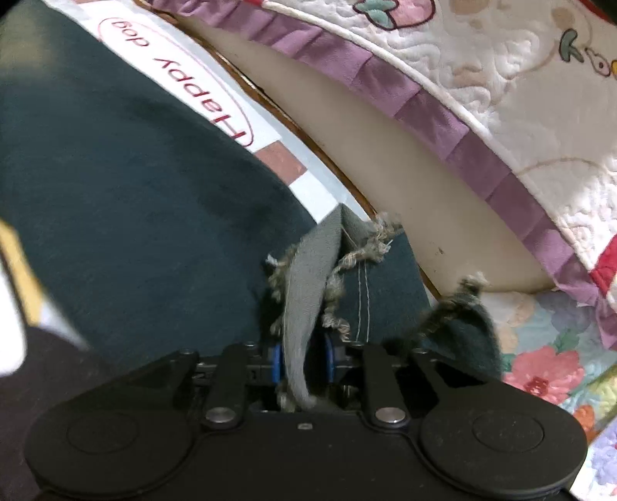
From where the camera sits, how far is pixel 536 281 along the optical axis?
0.797ft

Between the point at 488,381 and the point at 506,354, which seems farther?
the point at 506,354

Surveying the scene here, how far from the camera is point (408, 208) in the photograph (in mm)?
291

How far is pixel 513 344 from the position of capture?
298mm

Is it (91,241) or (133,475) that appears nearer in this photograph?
(133,475)

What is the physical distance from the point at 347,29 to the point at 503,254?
0.914 ft

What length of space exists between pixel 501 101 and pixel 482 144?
1.88 inches

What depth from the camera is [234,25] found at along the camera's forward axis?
0.231 metres

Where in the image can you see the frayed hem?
(301, 308)

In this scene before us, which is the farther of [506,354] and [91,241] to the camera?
[506,354]

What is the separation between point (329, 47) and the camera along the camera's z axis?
215 mm

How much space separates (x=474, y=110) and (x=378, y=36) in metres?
0.110

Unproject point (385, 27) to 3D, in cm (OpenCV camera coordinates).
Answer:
(7.5, -21.6, 18.4)

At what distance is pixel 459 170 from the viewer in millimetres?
229

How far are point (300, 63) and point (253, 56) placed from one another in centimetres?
6.2

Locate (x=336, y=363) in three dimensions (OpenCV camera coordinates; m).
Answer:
(0.011, 0.035, 0.095)

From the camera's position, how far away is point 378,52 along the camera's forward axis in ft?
0.660

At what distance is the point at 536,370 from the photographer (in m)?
0.280
